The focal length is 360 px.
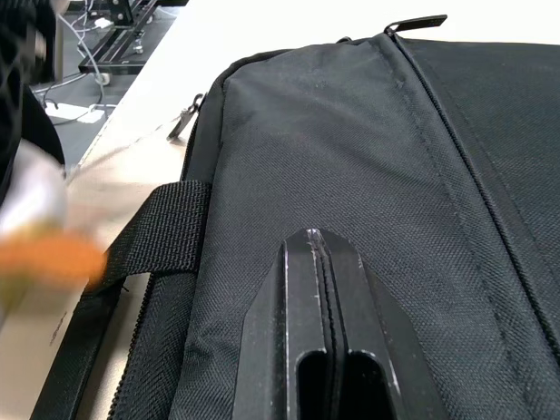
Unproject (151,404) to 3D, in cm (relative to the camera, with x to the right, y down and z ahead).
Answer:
(-3.0, 4.5, 8.2)

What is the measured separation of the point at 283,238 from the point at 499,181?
67 millimetres

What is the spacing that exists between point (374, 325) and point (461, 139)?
86 mm

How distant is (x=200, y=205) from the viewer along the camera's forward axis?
0.409ft

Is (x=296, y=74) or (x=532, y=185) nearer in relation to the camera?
(x=532, y=185)

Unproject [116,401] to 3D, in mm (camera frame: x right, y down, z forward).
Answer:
(-38, 45, 83)

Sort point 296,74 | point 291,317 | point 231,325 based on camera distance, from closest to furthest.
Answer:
point 291,317 < point 231,325 < point 296,74

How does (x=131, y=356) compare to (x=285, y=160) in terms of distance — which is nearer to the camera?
(x=131, y=356)

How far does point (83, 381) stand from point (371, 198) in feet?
0.32

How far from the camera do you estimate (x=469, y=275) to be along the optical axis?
0.289 feet

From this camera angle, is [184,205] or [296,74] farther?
[296,74]

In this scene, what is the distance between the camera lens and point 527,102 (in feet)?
0.45

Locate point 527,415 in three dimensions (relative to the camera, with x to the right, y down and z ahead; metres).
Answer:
(0.048, 0.040, 0.069)

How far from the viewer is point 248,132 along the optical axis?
145mm

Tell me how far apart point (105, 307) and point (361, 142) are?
106 millimetres

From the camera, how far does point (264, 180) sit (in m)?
0.12

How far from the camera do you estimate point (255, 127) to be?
0.15 metres

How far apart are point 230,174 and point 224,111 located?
0.05 meters

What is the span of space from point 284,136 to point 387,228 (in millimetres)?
56

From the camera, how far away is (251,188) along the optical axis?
0.12 metres

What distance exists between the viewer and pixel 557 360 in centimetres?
7.3

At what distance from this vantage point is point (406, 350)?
0.06 metres

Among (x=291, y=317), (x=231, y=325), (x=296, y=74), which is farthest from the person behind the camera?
(x=296, y=74)
